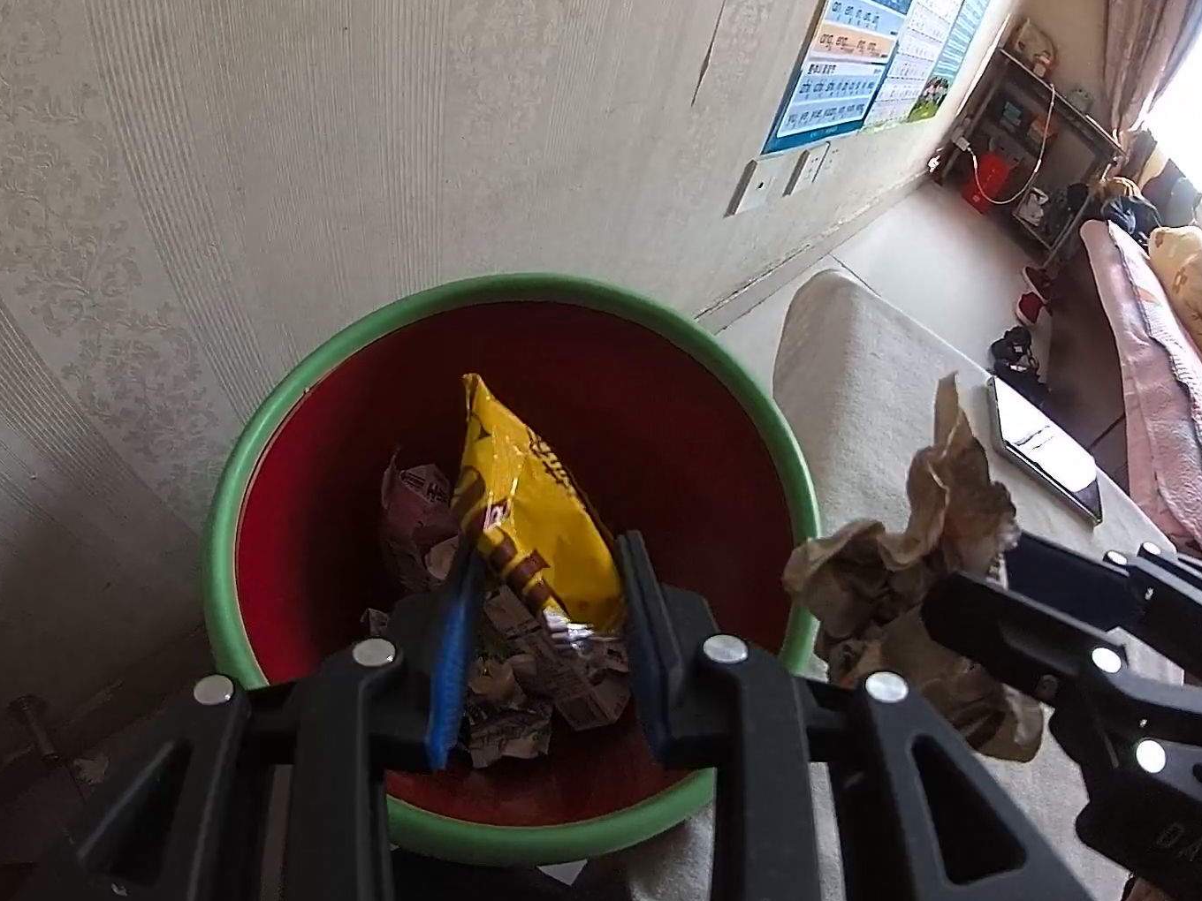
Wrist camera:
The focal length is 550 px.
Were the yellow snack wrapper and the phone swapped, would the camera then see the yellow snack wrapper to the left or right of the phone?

right

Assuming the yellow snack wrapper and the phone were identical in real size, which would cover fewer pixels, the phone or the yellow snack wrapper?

the phone

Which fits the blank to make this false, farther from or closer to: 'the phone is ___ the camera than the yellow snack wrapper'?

closer to

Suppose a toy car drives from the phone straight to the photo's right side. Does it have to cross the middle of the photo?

no

